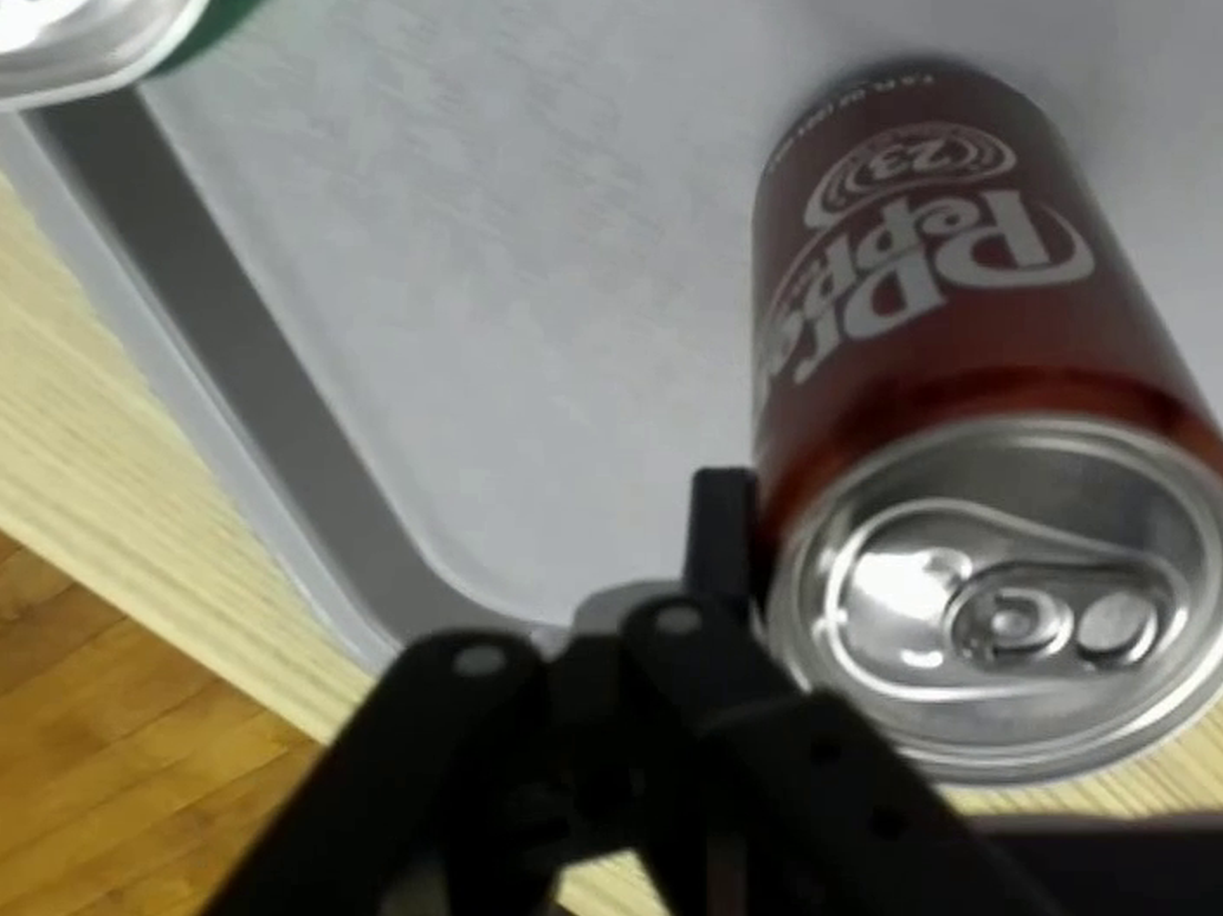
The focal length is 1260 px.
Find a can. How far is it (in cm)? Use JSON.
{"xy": [1015, 593], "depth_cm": 13.9}
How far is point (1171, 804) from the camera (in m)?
0.309
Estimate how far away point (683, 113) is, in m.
0.213
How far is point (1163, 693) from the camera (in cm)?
14.2
